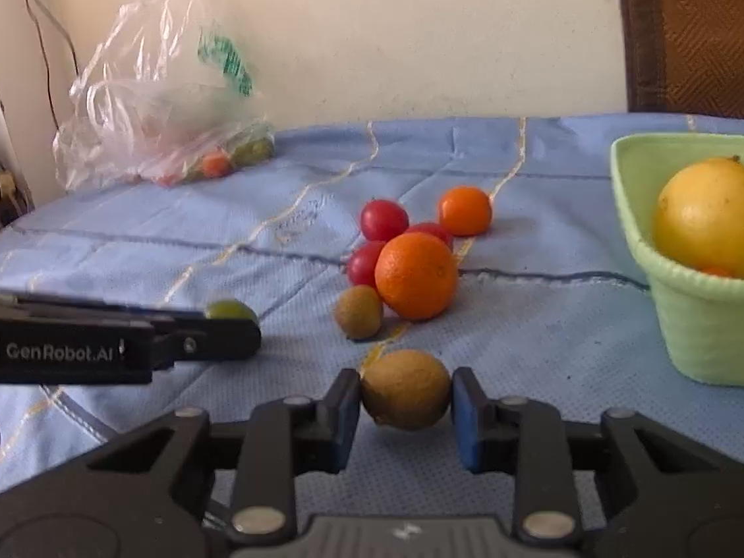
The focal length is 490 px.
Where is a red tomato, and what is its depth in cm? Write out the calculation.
Location: (382, 220)
Edge pixels: (360, 220), (408, 220)
Size in the image = 408 - 360 = 48 px
Physical size ~ 2.9 cm
Depth = focal length * physical size / size in the image = 490 * 2.9 / 48 = 29.6 cm
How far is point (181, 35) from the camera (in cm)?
50.8
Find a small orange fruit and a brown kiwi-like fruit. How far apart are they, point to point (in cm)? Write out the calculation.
Small orange fruit: pixel (415, 273), depth ~ 21.1 cm
Brown kiwi-like fruit: pixel (408, 383), depth ~ 13.6 cm
Difference across the image ~ 3.0 cm
Depth difference = 21.1 - 13.6 = 7.5 cm
Total distance = sqrt(difference across the image**2 + depth difference**2) = sqrt(3.0**2 + 7.5**2) = 8.1 cm
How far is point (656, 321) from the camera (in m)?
0.191
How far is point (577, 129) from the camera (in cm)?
41.9
